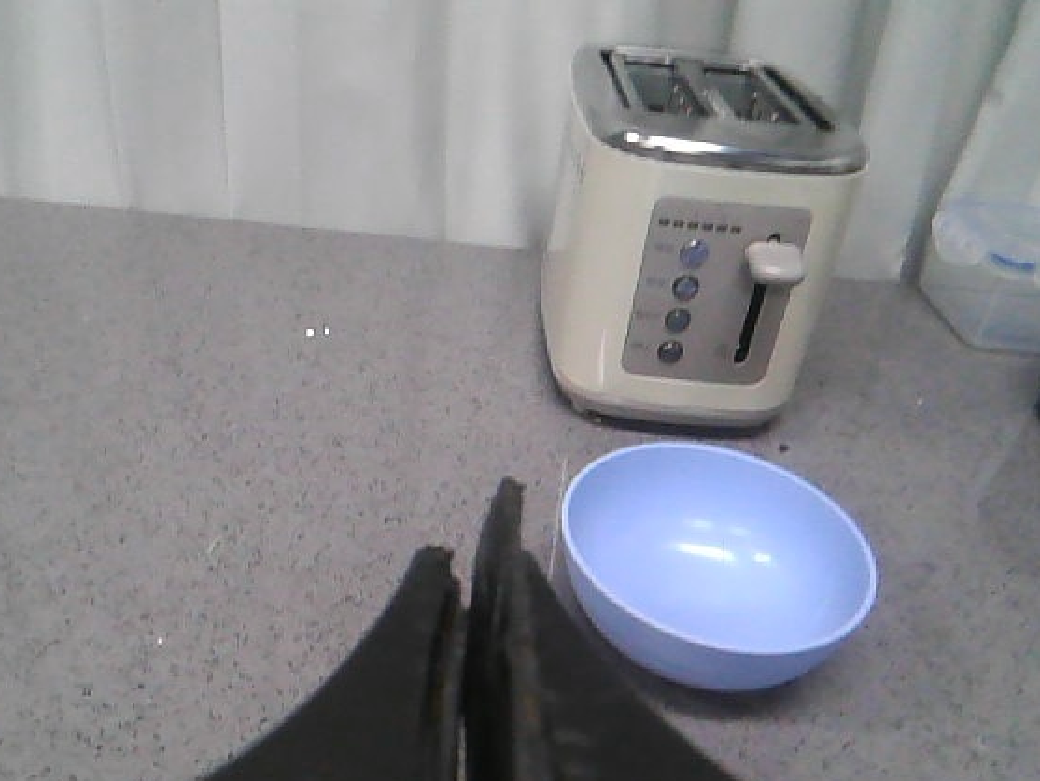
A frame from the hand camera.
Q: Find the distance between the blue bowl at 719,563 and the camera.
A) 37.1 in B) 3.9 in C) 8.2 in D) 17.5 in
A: D
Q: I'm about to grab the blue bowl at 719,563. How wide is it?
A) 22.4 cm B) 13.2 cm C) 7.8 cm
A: B
